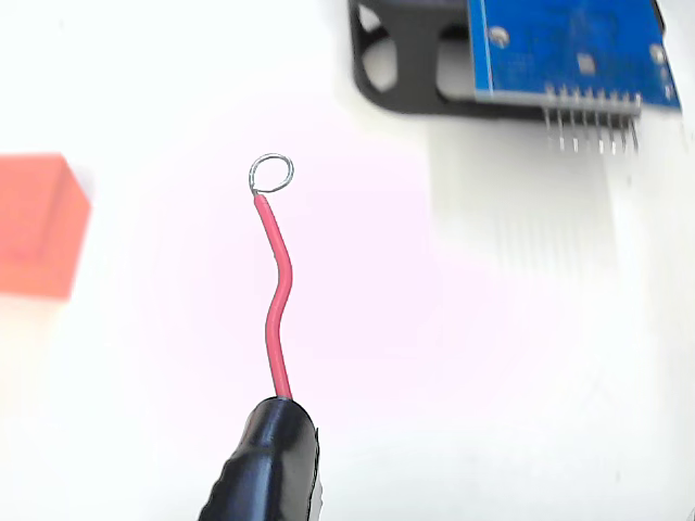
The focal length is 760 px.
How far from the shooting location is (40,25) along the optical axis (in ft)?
1.319

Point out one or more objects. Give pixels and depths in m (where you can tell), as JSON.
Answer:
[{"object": "wire", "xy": [278, 299]}, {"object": "white table", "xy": [456, 358], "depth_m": 0.299}]

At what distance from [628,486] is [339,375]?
0.127m

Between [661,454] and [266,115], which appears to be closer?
[661,454]

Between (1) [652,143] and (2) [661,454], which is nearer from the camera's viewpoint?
(2) [661,454]

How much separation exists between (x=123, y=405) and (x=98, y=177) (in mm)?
119

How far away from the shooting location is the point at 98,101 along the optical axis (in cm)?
36.9

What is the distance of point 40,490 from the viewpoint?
274 mm

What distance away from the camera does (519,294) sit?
31.1 centimetres

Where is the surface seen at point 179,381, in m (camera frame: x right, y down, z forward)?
(-0.077, 0.049, 0.298)

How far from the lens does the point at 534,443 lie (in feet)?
0.923

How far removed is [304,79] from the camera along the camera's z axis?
36.7cm

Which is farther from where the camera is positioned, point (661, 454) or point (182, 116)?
point (182, 116)

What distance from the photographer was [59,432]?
287 millimetres

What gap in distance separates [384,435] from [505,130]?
0.157 meters

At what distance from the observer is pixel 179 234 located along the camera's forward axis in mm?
329

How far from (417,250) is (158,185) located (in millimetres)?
126

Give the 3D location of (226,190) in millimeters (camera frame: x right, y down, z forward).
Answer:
(-65, -34, 339)
